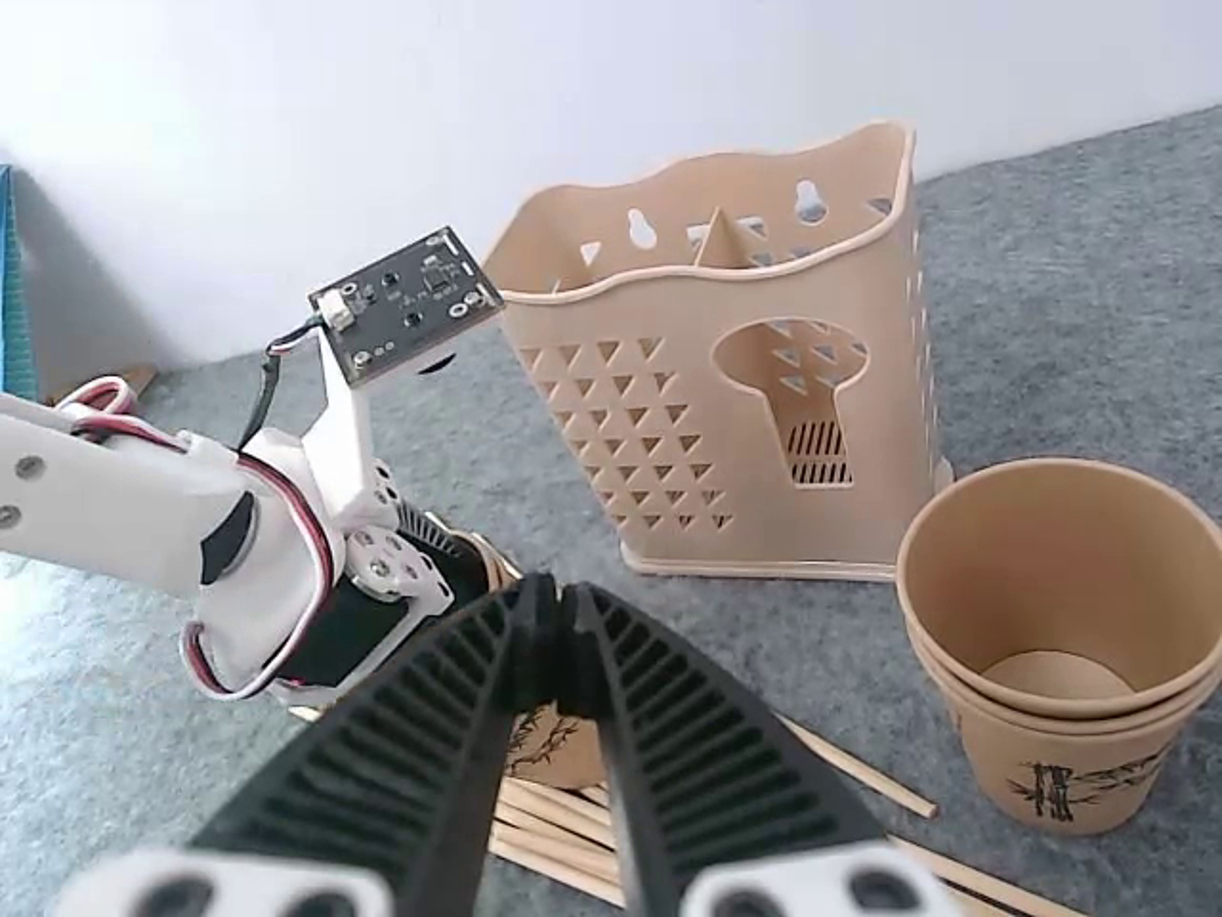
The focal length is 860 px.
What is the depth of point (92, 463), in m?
0.181
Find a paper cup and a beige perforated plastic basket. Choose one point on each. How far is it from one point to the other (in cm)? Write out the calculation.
Paper cup: at (1058, 581), depth: about 26.3 cm
Beige perforated plastic basket: at (715, 316), depth: about 27.1 cm
Gap in the image plane: about 13.3 cm
Depth gap = 27.1 - 26.3 = 0.8 cm
Total distance = sqrt(gap in the image plane^2 + depth gap^2) = sqrt(13.3^2 + 0.8^2) = 13.3 cm
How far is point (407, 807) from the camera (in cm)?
8.5
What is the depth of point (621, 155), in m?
0.561
